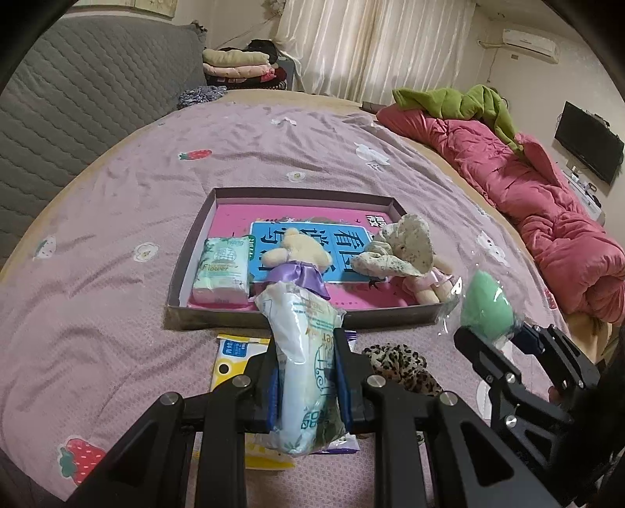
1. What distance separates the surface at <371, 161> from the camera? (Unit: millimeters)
It's about 532 mm away.
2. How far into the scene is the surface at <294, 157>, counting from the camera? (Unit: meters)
0.482 m.
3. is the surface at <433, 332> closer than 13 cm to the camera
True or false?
false
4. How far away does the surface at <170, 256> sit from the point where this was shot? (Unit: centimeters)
Somewhere near 26.7 cm.
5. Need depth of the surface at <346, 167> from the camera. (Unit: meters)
Roughly 0.490 m.
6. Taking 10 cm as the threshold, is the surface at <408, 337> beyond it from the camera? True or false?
true
